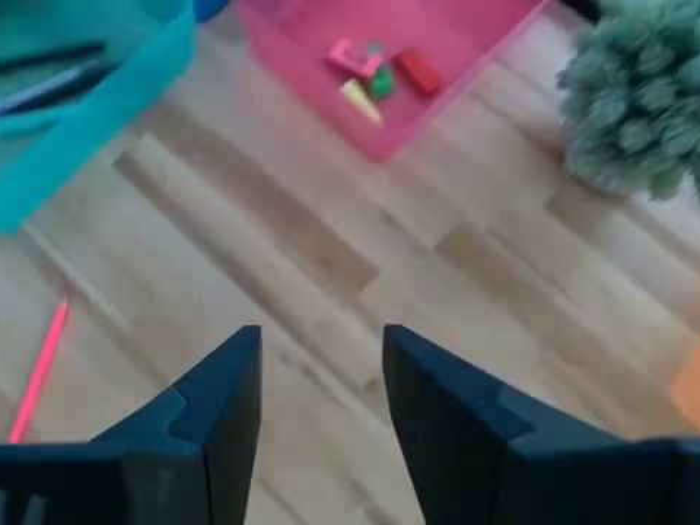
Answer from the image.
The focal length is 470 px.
### From the wrist camera's view, on which side of the gripper, right or left, could another object sit without sharing the salmon-pink pencil at (x=51, y=340)'s side?
Right

### Would it be wrong to say the gripper is to the left of the round spiky green plant at (x=651, y=75) in the wrist camera image?
No

### If the camera had to dodge the round spiky green plant at (x=651, y=75), which way should it dodge, left or right?
Left

### If the items were numbered upward starting from the bottom of the picture, which of the salmon-pink pencil at (x=51, y=340) or the round spiky green plant at (x=651, y=75) gets the larger number?
The round spiky green plant

